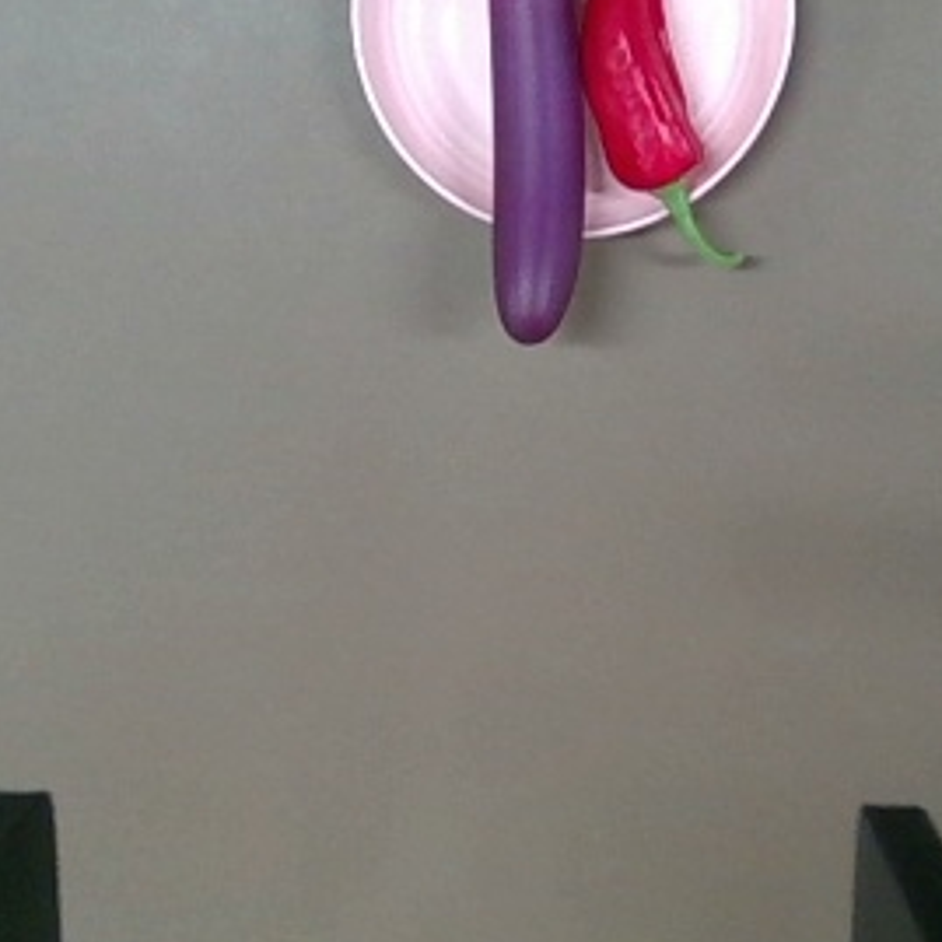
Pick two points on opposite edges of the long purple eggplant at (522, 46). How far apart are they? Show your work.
True span ≈ 3.7 cm
Edge pixels: (490, 48), (577, 45)
Span in pixels = √((577 - 490)² + (48 - 45)²) = 87 px
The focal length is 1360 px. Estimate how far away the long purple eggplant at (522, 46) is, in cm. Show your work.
Depth = focal length · true span / span in pixels = 1360 · 3.7 / 87 = 57.8 cm
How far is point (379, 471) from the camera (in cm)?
67.2
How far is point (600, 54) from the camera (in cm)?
59.2
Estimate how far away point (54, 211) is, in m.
0.658
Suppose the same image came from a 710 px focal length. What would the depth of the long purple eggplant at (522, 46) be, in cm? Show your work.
Depth = focal length · true span / span in pixels = 710 · 3.7 / 87 = 30.2 cm
